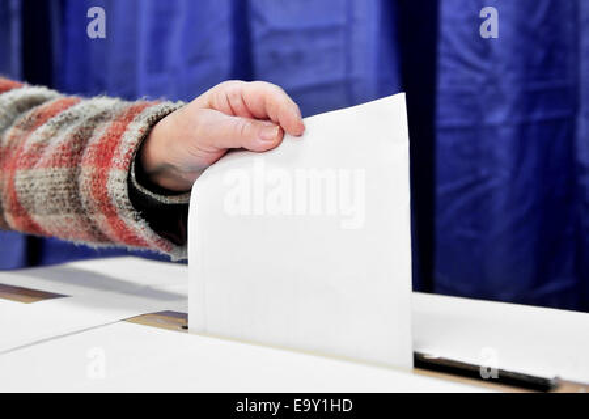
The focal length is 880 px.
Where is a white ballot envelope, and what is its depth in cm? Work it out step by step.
Location: (309, 240)
Edges: (251, 339), (401, 93)
Size in pixels = √((401 - 251)² + (339 - 93)²) = 288 px
Actual size ≈ 20.5 cm
Depth = focal length × actual size / size in pixels = 880 × 20.5 / 288 = 62.6 cm
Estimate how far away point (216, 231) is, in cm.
66.8
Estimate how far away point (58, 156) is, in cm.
81.2
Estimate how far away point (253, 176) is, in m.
0.661
